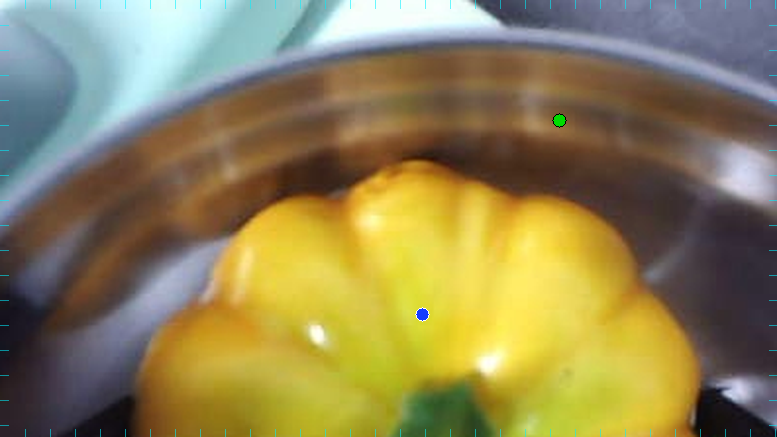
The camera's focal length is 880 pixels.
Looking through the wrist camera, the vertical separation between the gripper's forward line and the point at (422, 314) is 2.2 cm up.
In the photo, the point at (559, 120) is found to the right of the gripper.
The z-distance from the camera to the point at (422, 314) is 10.6 cm.
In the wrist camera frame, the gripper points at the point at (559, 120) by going up.
